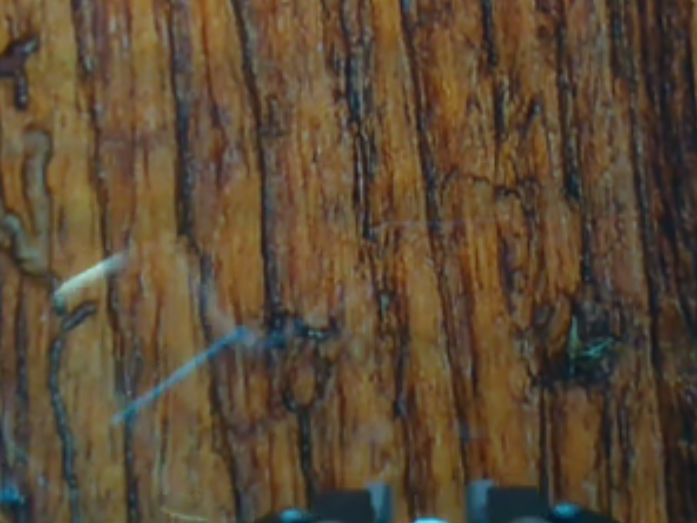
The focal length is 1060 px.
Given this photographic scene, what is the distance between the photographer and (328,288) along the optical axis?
0.29 meters

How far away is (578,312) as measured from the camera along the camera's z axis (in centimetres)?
28.5

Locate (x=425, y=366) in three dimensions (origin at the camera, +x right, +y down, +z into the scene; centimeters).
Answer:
(2.1, 2.8, 28.7)

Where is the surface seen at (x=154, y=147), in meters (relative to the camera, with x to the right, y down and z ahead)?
(-0.051, -0.031, 0.288)

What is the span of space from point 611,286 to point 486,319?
35 millimetres

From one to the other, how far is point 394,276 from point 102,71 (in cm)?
9.5

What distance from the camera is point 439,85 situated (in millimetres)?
285

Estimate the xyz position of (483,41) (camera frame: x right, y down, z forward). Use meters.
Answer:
(0.037, -0.060, 0.284)

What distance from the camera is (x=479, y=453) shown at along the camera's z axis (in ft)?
0.94

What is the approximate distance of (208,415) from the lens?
28.9 centimetres

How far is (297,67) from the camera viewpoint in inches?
11.27

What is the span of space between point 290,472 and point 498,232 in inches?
3.33

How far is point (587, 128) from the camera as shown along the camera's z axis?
11.15 inches

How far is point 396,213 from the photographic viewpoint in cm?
28.6

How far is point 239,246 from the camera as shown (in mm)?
288

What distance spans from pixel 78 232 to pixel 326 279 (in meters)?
0.07

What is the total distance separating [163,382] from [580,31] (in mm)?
146
